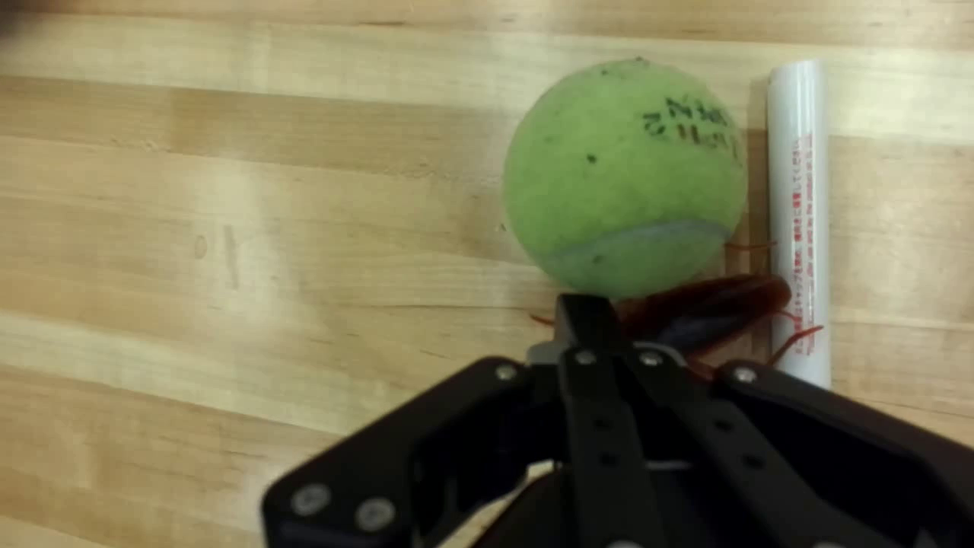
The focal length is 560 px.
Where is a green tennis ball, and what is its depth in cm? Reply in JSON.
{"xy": [624, 176], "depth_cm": 12.5}
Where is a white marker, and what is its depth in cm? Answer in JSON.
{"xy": [797, 183], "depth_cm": 16.1}
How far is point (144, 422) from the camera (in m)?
0.250
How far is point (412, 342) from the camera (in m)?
0.214
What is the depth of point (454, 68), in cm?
19.6
